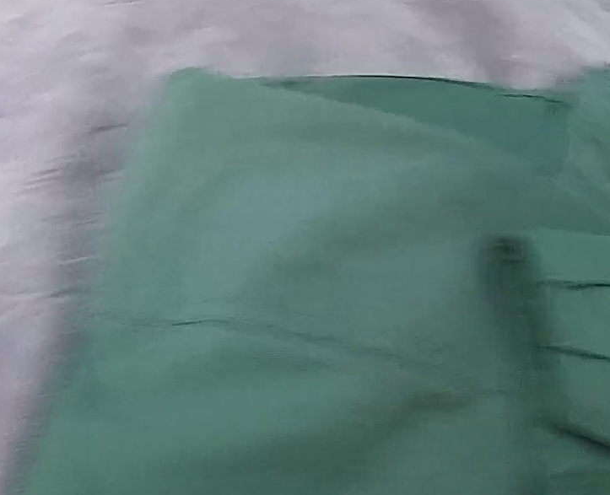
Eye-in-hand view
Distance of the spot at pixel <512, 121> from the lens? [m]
0.255

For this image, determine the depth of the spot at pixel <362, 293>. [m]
0.170

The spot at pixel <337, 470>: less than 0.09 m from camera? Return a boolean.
false

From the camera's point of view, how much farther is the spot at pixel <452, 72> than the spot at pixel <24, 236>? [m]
0.092

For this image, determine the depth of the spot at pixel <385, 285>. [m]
0.173

